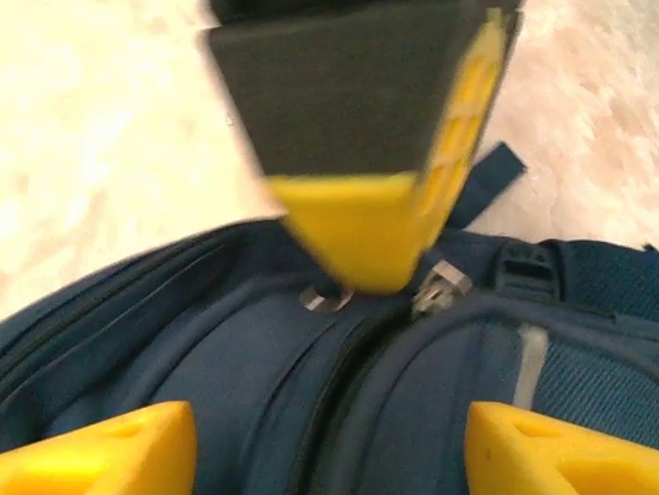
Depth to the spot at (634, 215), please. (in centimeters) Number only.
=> 38.5
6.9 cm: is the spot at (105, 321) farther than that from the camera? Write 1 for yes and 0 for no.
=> 1
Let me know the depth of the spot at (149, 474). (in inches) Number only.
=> 2.8
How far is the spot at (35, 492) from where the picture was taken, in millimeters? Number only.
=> 71
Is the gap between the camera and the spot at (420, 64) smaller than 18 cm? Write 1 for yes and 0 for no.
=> 1
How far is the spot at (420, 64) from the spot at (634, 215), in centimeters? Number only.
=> 35.5
